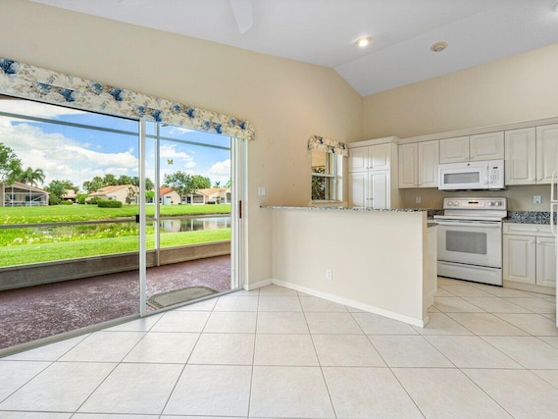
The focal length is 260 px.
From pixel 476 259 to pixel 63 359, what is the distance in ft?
15.4

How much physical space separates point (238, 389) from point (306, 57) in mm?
4032

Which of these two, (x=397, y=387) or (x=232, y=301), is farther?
(x=232, y=301)

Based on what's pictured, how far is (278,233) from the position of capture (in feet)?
11.8

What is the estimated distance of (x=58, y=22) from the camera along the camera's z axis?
2.00 metres

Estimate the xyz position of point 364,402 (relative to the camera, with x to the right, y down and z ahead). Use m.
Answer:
(0.48, 1.10, 1.52)

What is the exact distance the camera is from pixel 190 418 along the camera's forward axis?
137 cm

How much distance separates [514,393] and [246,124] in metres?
3.22

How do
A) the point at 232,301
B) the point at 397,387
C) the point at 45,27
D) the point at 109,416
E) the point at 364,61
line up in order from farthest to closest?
1. the point at 364,61
2. the point at 232,301
3. the point at 45,27
4. the point at 397,387
5. the point at 109,416

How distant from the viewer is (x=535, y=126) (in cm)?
347

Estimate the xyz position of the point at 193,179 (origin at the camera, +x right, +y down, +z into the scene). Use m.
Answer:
(-1.55, -0.55, 4.69)

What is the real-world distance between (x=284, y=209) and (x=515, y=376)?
2445 millimetres

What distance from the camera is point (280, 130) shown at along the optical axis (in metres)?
3.71

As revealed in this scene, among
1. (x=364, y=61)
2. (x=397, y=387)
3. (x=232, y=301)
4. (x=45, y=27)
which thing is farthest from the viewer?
(x=364, y=61)

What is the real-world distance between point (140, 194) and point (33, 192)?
1.69 m

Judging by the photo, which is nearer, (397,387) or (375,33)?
(397,387)

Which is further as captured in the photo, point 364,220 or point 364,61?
point 364,61

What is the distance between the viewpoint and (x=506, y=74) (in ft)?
12.7

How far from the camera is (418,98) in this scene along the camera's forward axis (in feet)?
15.3

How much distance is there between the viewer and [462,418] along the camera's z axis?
4.66ft

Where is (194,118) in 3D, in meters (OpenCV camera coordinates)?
(-0.91, -0.97, 2.77)

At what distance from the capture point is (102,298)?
2988mm

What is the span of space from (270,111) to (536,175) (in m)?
3.50
